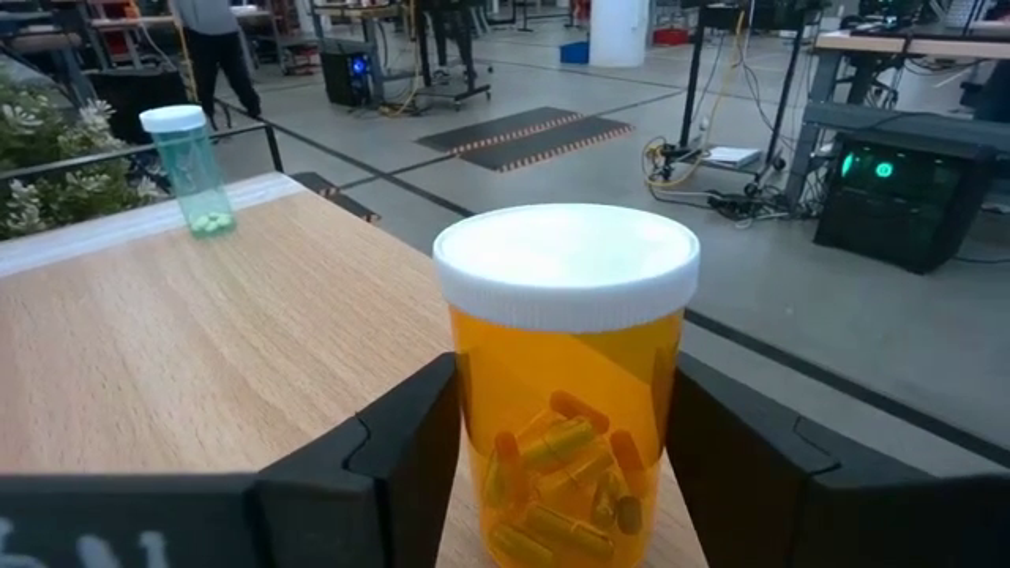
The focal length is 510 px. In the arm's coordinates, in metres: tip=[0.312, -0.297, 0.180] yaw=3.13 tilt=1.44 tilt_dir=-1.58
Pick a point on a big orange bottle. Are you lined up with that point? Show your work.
Big orange bottle: at (564, 379)
Spot straight below the gripper: (563, 379)
Offset right in the picture ≈ -0.002 m
Offset up in the picture ≈ -0.020 m
Picture right, in the arm's axes = (cos(yaw), sin(yaw)) = (cos(3.13), sin(3.13)) = (-1.000, 0.012)
Picture up, in the arm's axes = (-sin(yaw), cos(yaw)) = (-0.012, -1.000)
Move = offset right × picture right + offset up × picture up = -0.002 × (-1.000, 0.012) + (-0.020) × (-0.012, -1.000) = (0.002, 0.020) m
New position = tip + move = (0.312, -0.297) + (0.002, 0.020) = (0.314, -0.277) m
Distance to move = √(0.002² + 0.020²) = 0.02010 m
Lined up (within 0.02 m)? 0.02010 ≥ 0.02, so no
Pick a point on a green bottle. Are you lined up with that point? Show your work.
Green bottle: at (187, 166)
Spot straight below the gripper: (563, 379)
Offset right in the picture ≈ -0.174 m
Offset up in the picture ≈ 0.166 m
Picture right, in the arm's axes = (cos(yaw), sin(yaw)) = (cos(3.13), sin(3.13)) = (-1.000, 0.012)
Picture up, in the arm's axes = (-sin(yaw), cos(yaw)) = (-0.012, -1.000)
Move = offset right × picture right + offset up × picture up = -0.174 × (-1.000, 0.012) + 0.166 × (-0.012, -1.000) = (0.172, -0.168) m
New position = tip + move = (0.312, -0.297) + (0.172, -0.168) = (0.484, -0.465) m
Distance to move = √(0.172² + (-0.168)²) = 0.240 m
Lined up (within 0.02 m)? 0.240 ≥ 0.02, so no
